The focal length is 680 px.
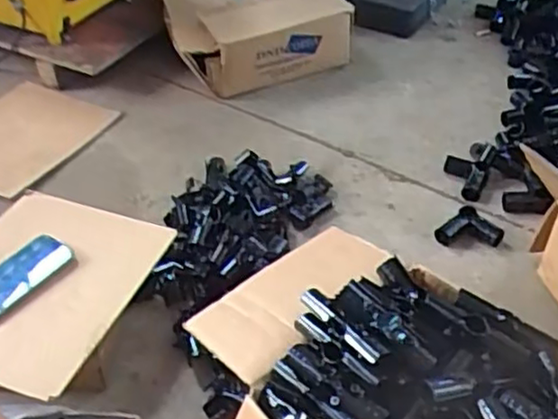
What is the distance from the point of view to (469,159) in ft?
4.08

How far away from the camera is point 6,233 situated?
1.02 meters

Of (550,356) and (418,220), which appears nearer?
(550,356)

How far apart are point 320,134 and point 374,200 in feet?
0.67

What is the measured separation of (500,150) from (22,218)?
82.1 centimetres

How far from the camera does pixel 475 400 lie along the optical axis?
0.69 meters

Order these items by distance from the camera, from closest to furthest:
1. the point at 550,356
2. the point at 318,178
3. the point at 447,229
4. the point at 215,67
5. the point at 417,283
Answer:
the point at 550,356
the point at 417,283
the point at 447,229
the point at 318,178
the point at 215,67

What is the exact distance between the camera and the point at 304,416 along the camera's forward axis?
2.399ft

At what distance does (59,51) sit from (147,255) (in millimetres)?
748

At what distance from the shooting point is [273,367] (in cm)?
77.6

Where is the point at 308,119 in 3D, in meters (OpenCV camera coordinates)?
(0.059, -0.178, 1.354)

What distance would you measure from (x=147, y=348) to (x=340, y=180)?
493 millimetres

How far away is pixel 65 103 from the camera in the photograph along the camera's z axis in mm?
1526

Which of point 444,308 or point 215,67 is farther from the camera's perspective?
point 215,67

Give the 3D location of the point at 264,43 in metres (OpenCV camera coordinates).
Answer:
(-0.030, -0.342, 1.417)

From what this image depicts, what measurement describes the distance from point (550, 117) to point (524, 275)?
37.4cm

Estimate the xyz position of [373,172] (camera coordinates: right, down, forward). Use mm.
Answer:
(176, -69, 1263)

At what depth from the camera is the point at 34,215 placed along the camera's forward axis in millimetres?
1054

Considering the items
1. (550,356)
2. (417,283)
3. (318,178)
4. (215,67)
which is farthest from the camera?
(215,67)

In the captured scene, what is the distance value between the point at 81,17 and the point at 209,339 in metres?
1.03

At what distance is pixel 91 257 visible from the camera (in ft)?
3.23

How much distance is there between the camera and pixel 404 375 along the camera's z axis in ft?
2.40

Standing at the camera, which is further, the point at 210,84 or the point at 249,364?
the point at 210,84
